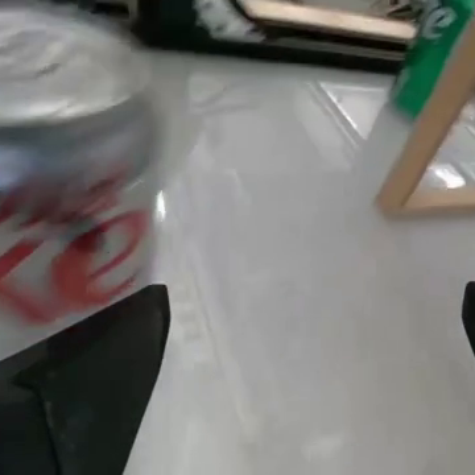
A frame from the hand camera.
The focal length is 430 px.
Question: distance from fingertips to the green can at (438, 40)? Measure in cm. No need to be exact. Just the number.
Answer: 33

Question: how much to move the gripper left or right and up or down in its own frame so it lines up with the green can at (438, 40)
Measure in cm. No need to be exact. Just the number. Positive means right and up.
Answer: 12, 8

